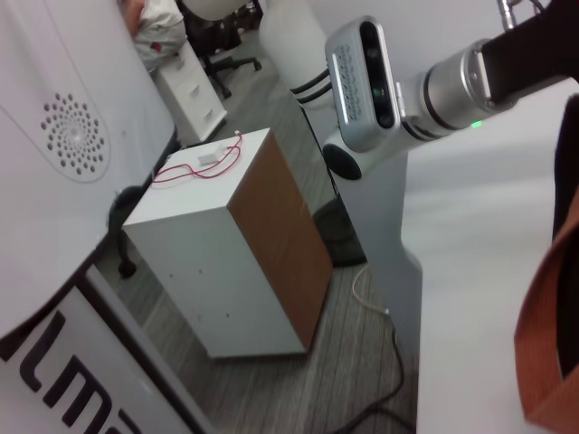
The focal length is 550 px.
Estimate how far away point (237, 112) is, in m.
3.048
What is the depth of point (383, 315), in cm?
143.5
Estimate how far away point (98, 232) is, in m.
0.482
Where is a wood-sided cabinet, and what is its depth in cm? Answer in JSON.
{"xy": [245, 245], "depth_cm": 120.0}
